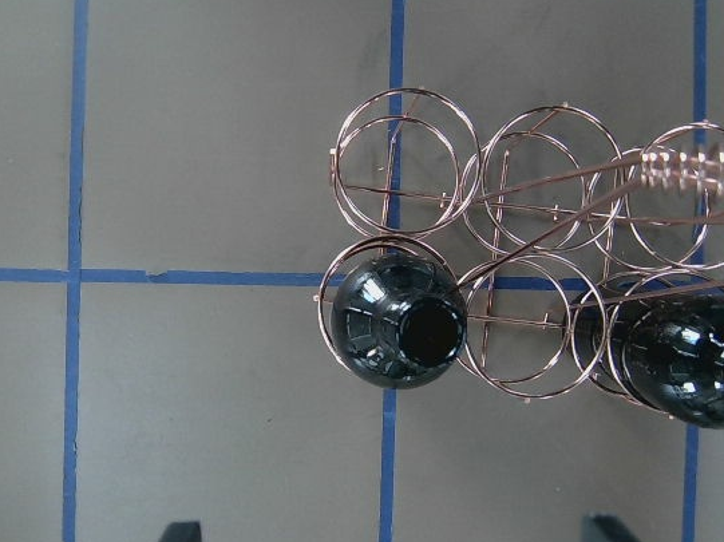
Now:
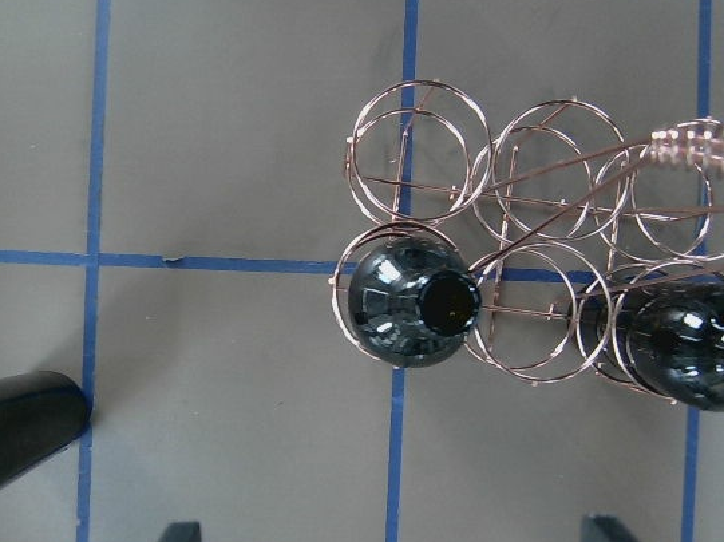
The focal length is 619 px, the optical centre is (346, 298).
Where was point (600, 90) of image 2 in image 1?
[592, 92]
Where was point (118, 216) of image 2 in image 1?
[99, 230]
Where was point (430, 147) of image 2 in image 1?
[418, 154]
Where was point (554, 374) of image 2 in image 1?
[549, 388]
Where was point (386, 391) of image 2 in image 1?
[377, 406]
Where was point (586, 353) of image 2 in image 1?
[582, 366]
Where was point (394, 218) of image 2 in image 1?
[380, 232]
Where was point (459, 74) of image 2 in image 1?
[448, 77]
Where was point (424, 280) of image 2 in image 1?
[406, 306]
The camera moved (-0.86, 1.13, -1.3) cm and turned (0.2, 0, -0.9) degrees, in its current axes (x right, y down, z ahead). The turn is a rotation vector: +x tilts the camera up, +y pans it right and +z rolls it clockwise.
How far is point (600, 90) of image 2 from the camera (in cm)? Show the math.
In image 1: (592, 92)
Lens distortion: small
Without the rotation = (592, 92) rotated by (-0.2, 0, 0.9) degrees = (595, 98)
Parallax in y = 98 - 90 = 8 px, too small to triangulate
Depth by eye ≈ 48.8 cm
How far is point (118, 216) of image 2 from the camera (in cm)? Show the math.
In image 1: (99, 230)
Lens distortion: small
Without the rotation = (99, 230) rotated by (-0.2, 0, 0.9) degrees = (100, 228)
Parallax in x = 100 - 118 = -18 px
Pixels from centre = 100 - 346 = -246 px
Depth = (focal length * move right - pixels from centre * move ahead) / parallax = (619 * (-0.86) - (-246) * (-1.3)) / (-18) = (-532.34 - 319.8) / (-18) = -852.14 / (-18) = 47.3 cm
